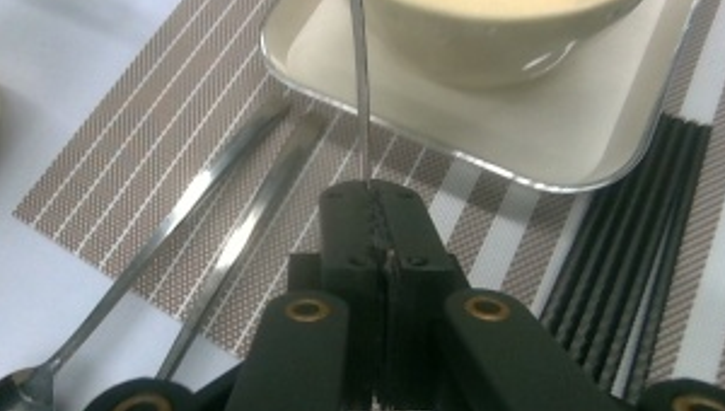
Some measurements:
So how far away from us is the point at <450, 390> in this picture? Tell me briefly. Approximately 3 inches.
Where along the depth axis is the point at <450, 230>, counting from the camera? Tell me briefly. 8 inches.
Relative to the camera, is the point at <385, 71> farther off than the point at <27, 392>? Yes.
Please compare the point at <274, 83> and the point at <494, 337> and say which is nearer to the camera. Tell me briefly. That's the point at <494, 337>.
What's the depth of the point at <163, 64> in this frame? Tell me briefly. Around 9 inches.
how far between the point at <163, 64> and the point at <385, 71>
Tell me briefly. Around 4 inches, point to point.
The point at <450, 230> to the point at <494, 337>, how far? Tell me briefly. Roughly 5 inches.
